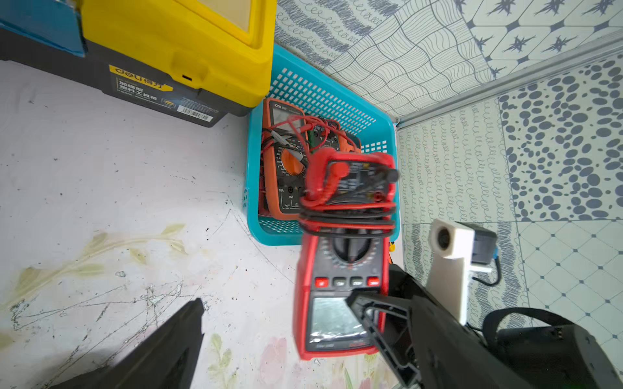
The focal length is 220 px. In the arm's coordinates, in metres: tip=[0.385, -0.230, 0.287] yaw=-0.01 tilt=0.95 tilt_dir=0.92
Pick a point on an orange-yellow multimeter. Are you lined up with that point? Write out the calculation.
Orange-yellow multimeter: at (282, 147)
Spot straight below the gripper: (181, 268)
Offset right in the image ≈ 0.095 m
Offset up in the image ≈ 0.159 m
Image right, in the arm's axes = (cos(yaw), sin(yaw)) = (cos(-0.01), sin(-0.01)) = (1.000, -0.010)
Image up, in the arm's axes = (-sin(yaw), cos(yaw)) = (0.010, 1.000)
Move = offset right * image right + offset up * image up = 0.095 * (1.000, -0.010) + 0.159 * (0.010, 1.000) = (0.097, 0.158) m
Goal = tip + move = (0.385, -0.230) + (0.097, 0.158) = (0.482, -0.072) m
Distance to move = sqrt(0.097^2 + 0.158^2) = 0.185 m
Lined up (within 0.02 m)? 0.185 >= 0.02, so no
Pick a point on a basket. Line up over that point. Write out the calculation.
Basket: at (299, 85)
Spot straight below the gripper: (181, 268)
Offset right in the image ≈ 0.129 m
Offset up in the image ≈ 0.276 m
Image right, in the arm's axes = (cos(yaw), sin(yaw)) = (cos(-0.01), sin(-0.01)) = (1.000, -0.010)
Image up, in the arm's axes = (-sin(yaw), cos(yaw)) = (0.010, 1.000)
Move = offset right * image right + offset up * image up = 0.129 * (1.000, -0.010) + 0.276 * (0.010, 1.000) = (0.132, 0.275) m
Goal = tip + move = (0.385, -0.230) + (0.132, 0.275) = (0.517, 0.045) m
Distance to move = sqrt(0.132^2 + 0.275^2) = 0.305 m
Lined up already (within 0.02 m)? 0.305 >= 0.02, so no
